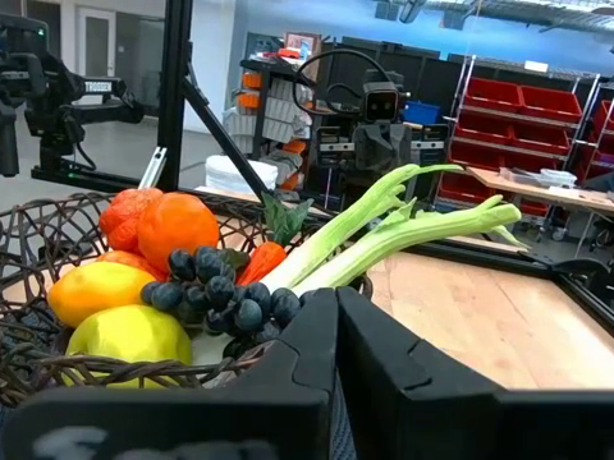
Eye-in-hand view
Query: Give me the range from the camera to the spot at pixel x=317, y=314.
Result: about 8.6 cm
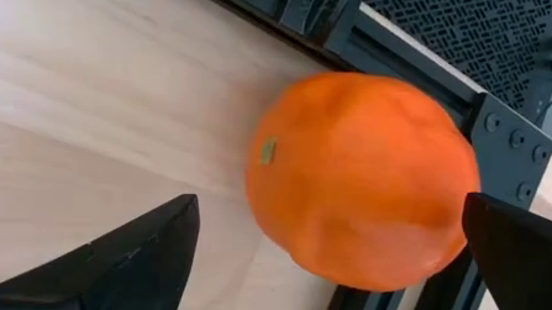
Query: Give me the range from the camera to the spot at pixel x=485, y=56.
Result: about 54.7 cm
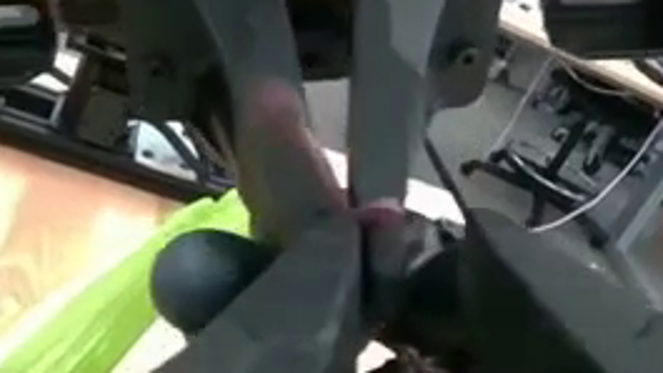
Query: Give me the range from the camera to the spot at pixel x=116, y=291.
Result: about 23.5 cm
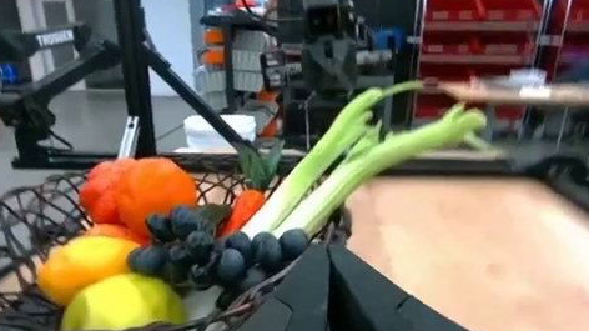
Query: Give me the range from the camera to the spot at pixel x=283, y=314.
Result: about 6.5 cm
